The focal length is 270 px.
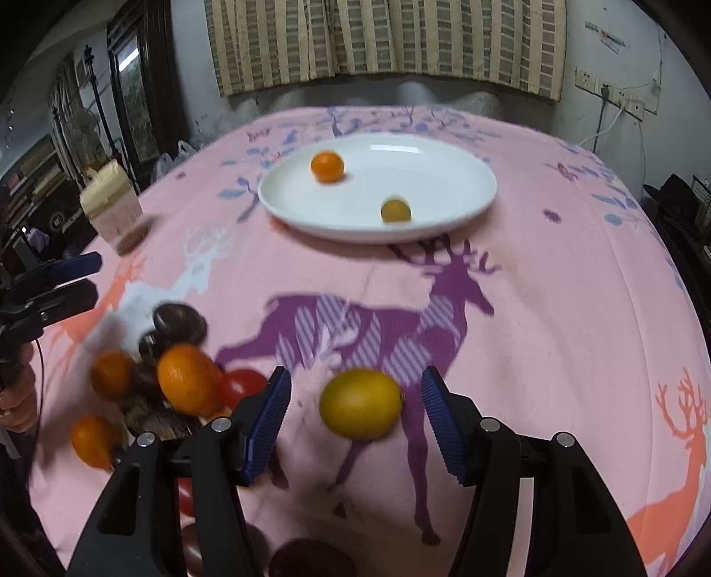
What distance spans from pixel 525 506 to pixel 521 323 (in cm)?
12.1

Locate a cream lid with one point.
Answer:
(106, 186)

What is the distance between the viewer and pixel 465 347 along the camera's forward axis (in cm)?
16.1

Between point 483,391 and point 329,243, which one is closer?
point 483,391

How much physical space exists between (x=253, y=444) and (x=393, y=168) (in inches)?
13.26

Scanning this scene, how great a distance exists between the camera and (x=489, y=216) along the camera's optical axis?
247mm

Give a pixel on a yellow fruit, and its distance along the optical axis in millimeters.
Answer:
[361,403], 118 millimeters

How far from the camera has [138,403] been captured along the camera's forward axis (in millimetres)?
132

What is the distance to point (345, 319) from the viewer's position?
0.603 feet

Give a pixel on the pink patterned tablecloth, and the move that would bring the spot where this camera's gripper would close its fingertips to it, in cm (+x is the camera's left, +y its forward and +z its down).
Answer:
[555, 310], offset (-14.8, 3.9, -3.0)

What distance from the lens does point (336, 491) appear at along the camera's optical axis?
0.117 metres

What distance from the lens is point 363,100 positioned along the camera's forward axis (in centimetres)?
88.0

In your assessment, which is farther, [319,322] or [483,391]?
[319,322]

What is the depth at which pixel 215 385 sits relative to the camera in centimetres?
13.3

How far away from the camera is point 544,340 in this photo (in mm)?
155

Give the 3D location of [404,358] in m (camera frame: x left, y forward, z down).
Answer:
(-0.029, 0.162, 0.034)

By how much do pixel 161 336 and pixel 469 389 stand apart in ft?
0.686

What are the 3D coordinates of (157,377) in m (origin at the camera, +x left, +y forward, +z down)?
(0.129, 0.138, 0.049)

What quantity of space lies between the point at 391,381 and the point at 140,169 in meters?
2.086

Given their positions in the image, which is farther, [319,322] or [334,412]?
[319,322]

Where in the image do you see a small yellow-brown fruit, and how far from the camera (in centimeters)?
(395, 211), 21.8 centimeters

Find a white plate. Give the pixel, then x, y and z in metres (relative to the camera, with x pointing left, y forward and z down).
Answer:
(444, 187), at (-0.099, 0.279, -0.131)
